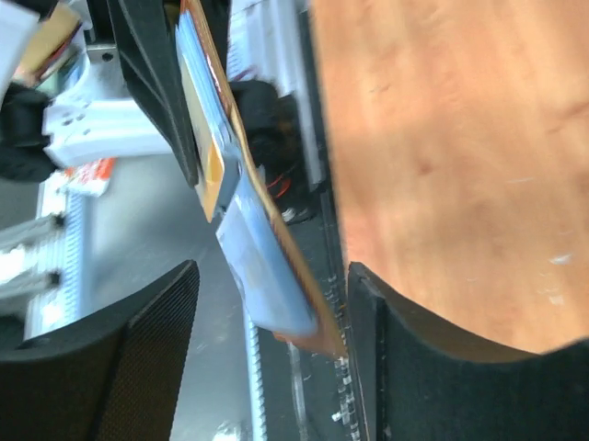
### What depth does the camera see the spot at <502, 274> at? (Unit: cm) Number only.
42.5

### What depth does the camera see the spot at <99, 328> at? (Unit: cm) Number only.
8.2

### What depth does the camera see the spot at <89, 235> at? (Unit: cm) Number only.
70.6

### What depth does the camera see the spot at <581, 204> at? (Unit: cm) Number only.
41.1

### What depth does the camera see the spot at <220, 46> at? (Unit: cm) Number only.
18.5

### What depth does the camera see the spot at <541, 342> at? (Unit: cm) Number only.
39.5

